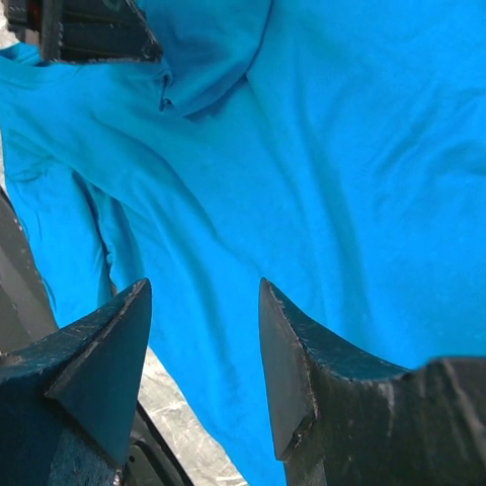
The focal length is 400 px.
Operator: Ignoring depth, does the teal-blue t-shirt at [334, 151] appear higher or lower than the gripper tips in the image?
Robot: higher
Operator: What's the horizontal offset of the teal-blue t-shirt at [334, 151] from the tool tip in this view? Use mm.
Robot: right: 86 mm
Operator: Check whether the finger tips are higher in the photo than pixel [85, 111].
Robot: no
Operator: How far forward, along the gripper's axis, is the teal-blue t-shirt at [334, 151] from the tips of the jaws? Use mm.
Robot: approx. 145 mm
